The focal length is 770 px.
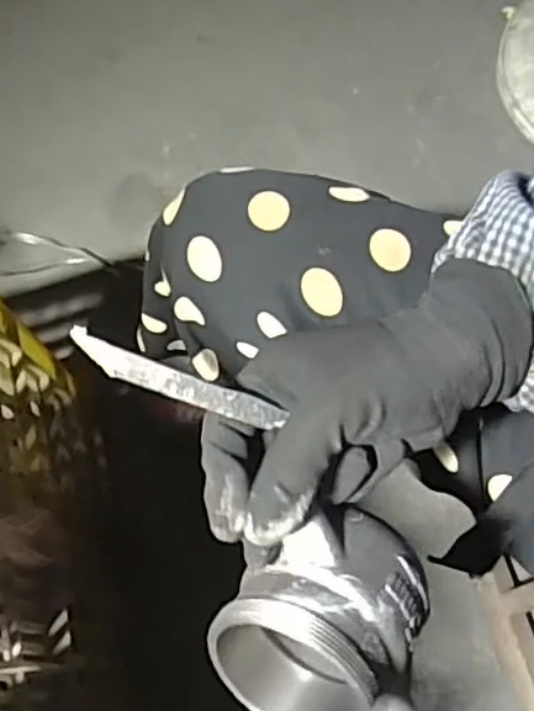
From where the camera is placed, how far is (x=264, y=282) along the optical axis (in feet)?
1.49

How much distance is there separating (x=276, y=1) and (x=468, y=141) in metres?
0.40

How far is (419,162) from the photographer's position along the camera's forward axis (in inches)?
40.53

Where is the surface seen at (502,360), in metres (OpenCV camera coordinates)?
(0.106, 0.002, 0.340)

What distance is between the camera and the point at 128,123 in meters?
1.16

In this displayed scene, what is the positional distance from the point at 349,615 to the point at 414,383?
3.88 inches

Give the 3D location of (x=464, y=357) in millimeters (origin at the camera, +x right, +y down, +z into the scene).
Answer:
(86, 1, 328)

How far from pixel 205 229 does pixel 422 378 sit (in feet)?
0.65

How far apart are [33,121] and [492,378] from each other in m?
1.00

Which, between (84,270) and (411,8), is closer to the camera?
(84,270)

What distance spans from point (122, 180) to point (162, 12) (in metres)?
0.38

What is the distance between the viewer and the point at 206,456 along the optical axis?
33.2 centimetres

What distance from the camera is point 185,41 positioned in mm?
1205

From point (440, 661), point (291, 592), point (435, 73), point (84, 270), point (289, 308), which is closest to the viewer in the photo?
point (291, 592)

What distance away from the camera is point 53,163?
1.07 metres

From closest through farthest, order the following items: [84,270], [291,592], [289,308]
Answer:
[291,592] → [289,308] → [84,270]

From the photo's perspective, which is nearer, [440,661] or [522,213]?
[522,213]

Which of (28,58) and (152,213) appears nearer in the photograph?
(152,213)

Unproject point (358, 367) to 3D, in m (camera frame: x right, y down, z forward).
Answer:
(0.038, 0.005, 0.316)

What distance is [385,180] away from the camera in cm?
103.6

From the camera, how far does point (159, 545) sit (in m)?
0.79

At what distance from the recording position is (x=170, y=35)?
1219 mm
